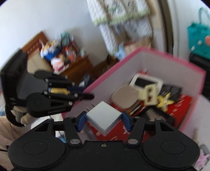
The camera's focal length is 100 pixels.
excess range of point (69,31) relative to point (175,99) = 91.4 centimetres
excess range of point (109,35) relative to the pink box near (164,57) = 60.2 centimetres
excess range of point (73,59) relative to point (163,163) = 101.7 centimetres
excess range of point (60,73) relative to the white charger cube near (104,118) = 89.4 centimetres
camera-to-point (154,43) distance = 101.0 centimetres
